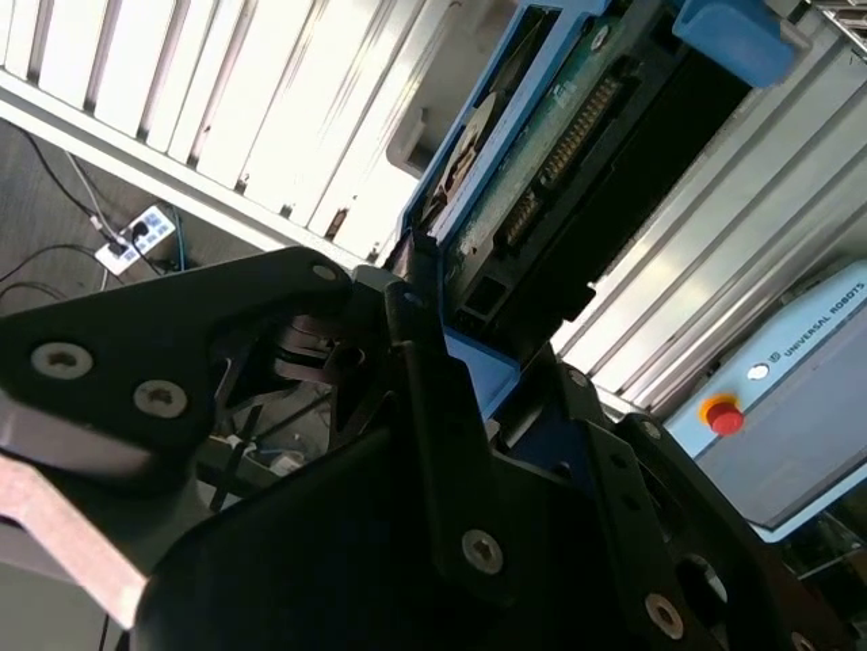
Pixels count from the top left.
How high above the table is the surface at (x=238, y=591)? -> around 39.0 cm
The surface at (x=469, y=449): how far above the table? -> around 36.4 cm
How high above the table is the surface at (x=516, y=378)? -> around 31.9 cm
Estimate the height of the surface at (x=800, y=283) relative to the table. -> around 0.0 cm
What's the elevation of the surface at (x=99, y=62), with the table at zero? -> around 0.0 cm
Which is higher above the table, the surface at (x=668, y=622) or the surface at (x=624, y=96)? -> the surface at (x=668, y=622)
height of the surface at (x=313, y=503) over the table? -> around 37.6 cm
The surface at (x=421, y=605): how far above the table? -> around 38.6 cm
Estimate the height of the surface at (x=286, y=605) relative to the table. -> around 39.0 cm
